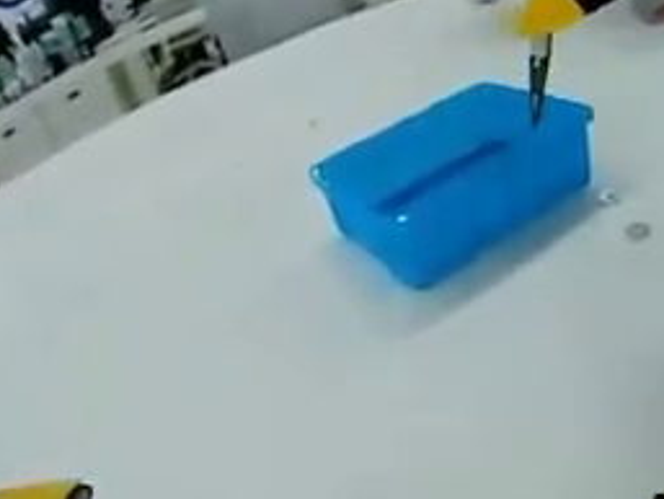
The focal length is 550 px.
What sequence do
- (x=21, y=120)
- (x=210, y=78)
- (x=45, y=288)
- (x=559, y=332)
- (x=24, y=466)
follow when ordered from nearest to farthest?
(x=559, y=332)
(x=24, y=466)
(x=45, y=288)
(x=210, y=78)
(x=21, y=120)

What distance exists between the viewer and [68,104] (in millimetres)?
2409

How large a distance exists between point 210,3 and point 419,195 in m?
1.478

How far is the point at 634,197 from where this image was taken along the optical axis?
0.318 m

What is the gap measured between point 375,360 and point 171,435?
0.125 m

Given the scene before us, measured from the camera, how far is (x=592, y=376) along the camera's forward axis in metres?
0.228

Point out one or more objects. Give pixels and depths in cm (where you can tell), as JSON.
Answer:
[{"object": "table", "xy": [169, 414], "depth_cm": 30.5}, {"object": "blue container", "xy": [450, 182]}, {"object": "washer", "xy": [636, 231], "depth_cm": 29.3}]

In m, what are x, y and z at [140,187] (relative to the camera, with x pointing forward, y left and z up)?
(0.646, 0.238, 0.075)

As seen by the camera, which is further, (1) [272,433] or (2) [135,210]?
(2) [135,210]

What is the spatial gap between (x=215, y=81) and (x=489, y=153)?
724 mm

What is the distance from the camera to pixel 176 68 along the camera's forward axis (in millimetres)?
4312

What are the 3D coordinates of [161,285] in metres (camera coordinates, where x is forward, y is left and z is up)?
(0.430, 0.139, -0.030)

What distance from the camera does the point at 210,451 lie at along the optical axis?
27.3cm

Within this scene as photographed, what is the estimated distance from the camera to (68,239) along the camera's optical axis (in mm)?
593

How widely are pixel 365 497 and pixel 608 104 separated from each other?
391 mm

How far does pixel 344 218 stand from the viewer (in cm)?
36.4

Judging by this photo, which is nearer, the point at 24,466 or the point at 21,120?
the point at 24,466

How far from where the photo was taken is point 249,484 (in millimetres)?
247
